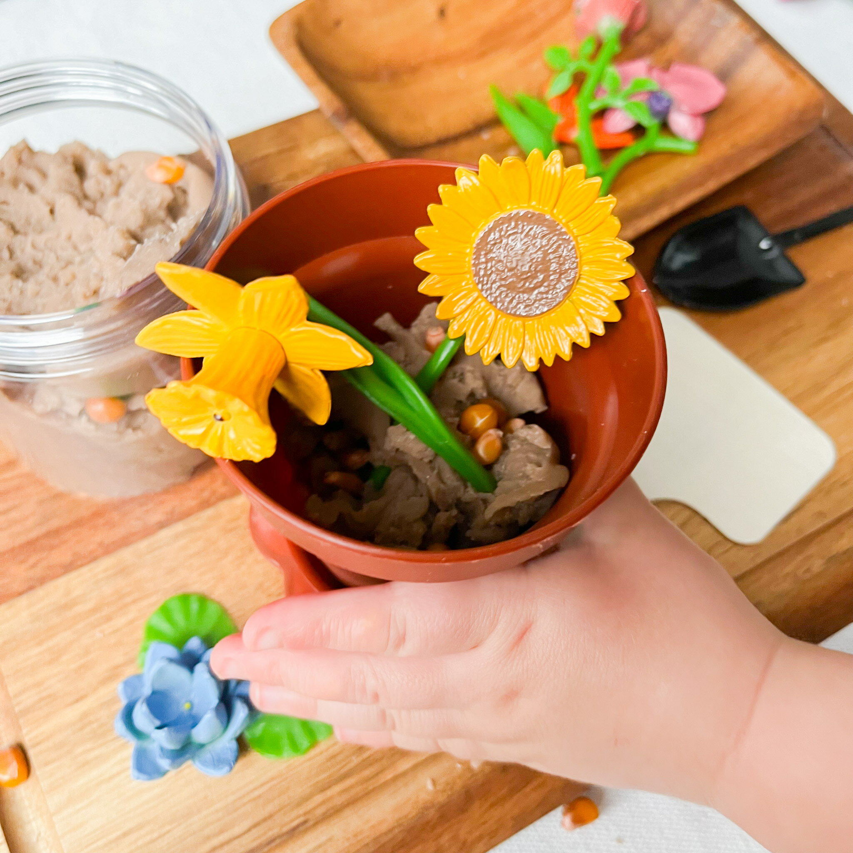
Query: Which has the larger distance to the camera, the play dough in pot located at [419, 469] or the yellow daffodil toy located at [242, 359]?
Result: play dough in pot
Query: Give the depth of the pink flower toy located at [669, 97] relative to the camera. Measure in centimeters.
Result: 30.0
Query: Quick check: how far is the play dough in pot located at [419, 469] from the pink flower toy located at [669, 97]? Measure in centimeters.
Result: 14.8
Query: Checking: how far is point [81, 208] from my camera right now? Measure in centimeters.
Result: 25.1
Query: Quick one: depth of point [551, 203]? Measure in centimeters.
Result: 19.2
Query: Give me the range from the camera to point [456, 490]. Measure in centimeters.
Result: 21.5
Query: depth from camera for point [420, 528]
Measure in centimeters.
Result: 20.8
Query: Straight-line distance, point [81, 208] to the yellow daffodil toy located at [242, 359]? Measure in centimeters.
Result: 9.7
